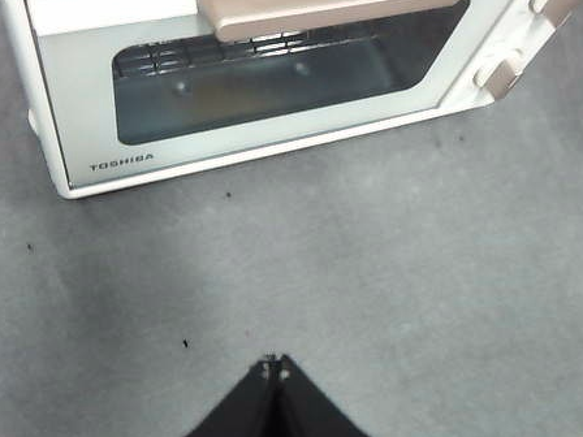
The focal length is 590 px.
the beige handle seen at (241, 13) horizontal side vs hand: left
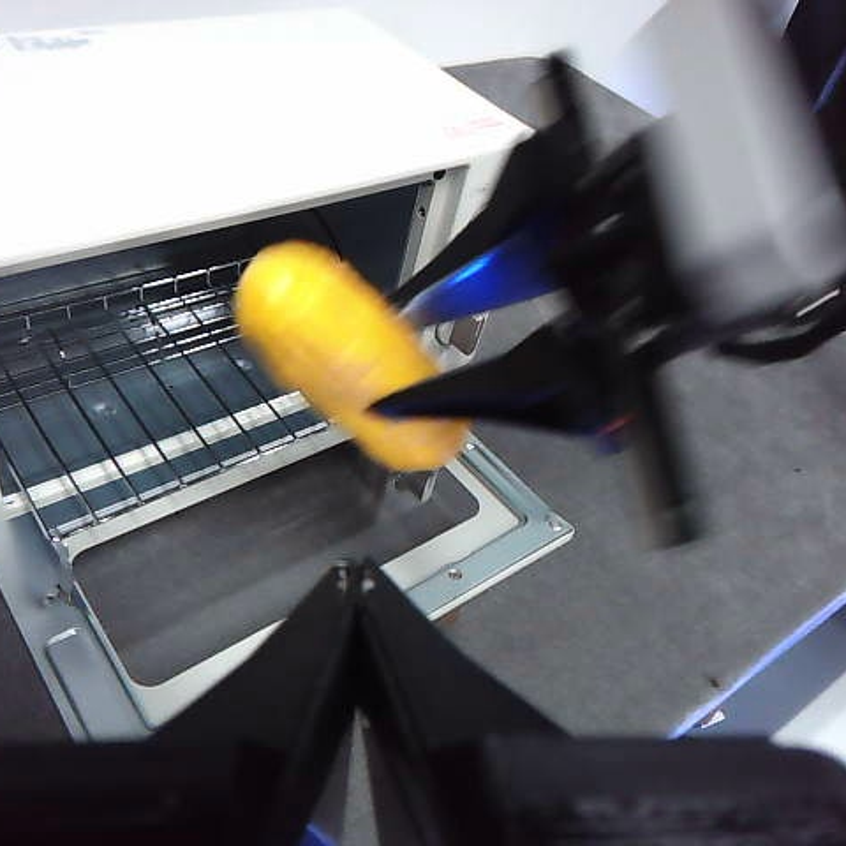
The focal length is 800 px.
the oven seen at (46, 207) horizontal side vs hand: left
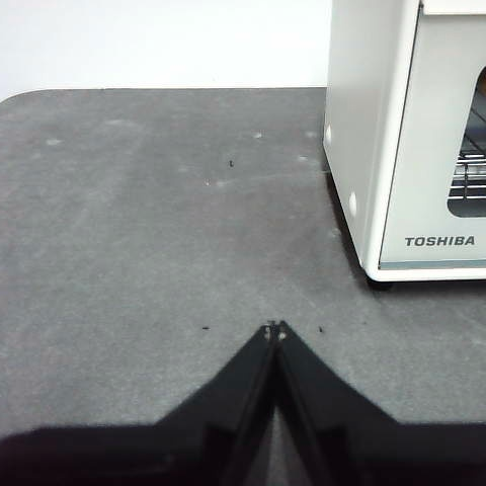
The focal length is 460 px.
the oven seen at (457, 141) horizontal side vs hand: right
